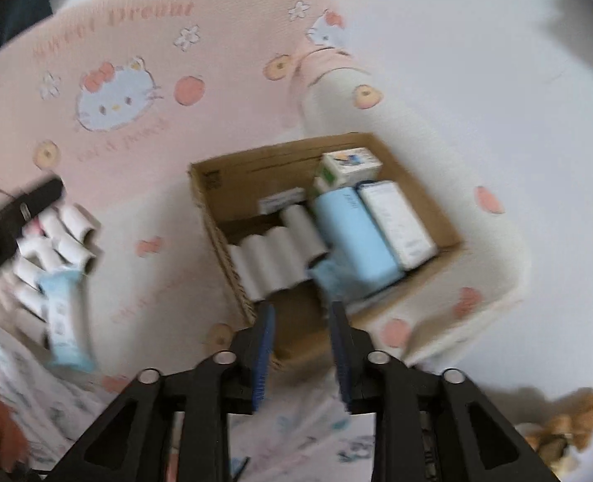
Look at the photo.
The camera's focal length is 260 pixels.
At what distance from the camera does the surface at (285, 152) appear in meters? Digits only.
0.326

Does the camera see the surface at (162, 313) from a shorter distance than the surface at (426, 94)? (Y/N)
Y

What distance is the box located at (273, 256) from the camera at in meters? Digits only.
0.370

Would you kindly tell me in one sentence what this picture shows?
The picture shows a black gripper in front of an open carton of white rolls and packages, resting on pastel cartoon-print fabric.

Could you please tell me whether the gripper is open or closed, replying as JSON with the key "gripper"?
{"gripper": "open"}

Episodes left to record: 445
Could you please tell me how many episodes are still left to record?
445 episodes

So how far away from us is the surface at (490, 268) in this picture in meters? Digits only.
0.261

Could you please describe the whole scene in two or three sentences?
An open cardboard box sits on pale pink and cream fabric printed with Hello Kitty faces, and it holds several white cylinders, a light blue package and some small boxes. More white cylinders and a blue and white packet lie on the fabric to the left. Dark gripper fingers reach in from the bottom of the view, and a plain pale surface is visible at the upper right.

